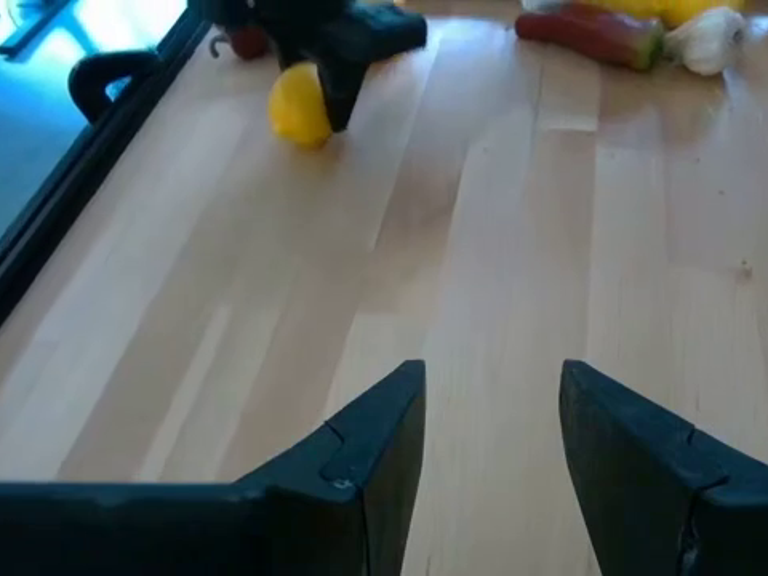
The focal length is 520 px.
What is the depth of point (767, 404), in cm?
26.7
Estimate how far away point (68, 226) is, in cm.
38.6
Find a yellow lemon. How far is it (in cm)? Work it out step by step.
Pixel: (296, 112)
Edge pixels: (269, 114), (324, 101)
Size in pixels = √((324 − 269)² + (114 − 101)²) = 57 px
Actual size ≈ 4.2 cm
Depth = focal length × actual size ÷ size in pixels = 520 × 4.2 ÷ 57 = 38.3 cm
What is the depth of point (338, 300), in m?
0.33
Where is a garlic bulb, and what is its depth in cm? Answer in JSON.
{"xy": [703, 42], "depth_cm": 38.1}
